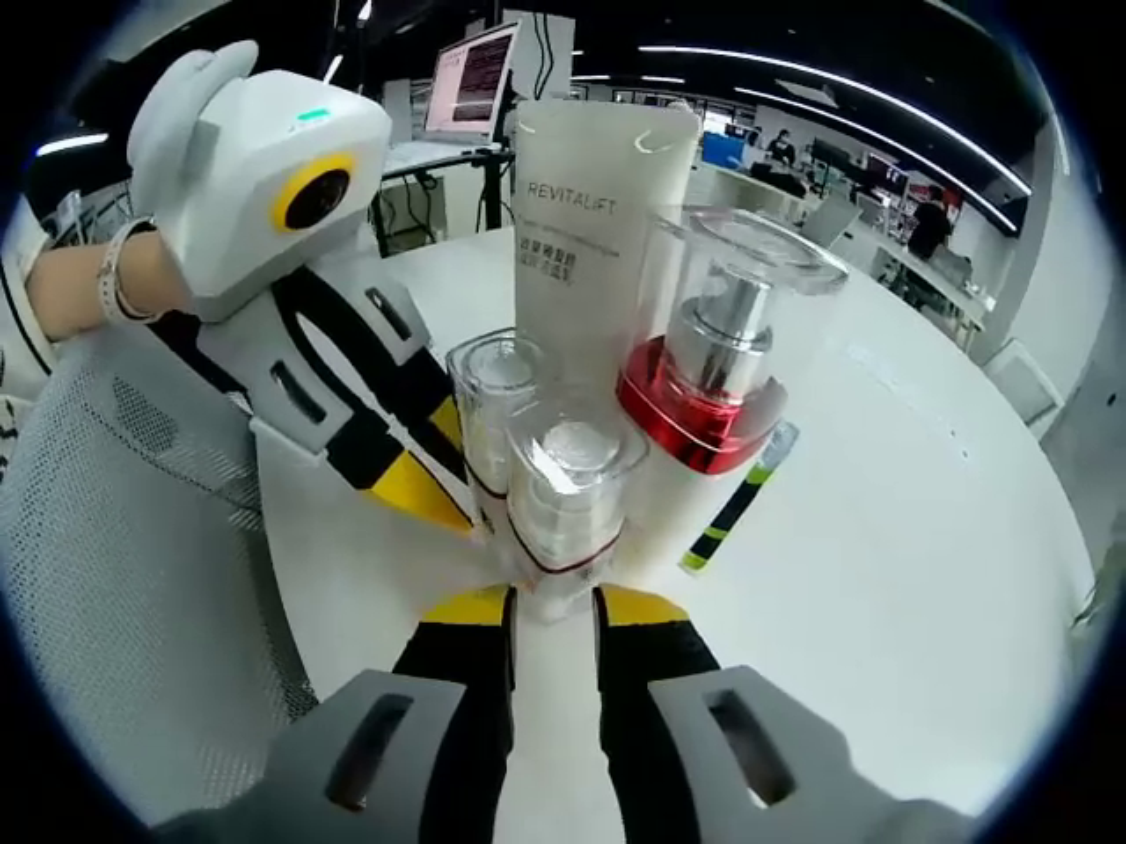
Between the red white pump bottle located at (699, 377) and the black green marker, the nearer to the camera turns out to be the red white pump bottle.
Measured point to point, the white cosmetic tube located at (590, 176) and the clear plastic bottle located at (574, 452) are 3 in apart.
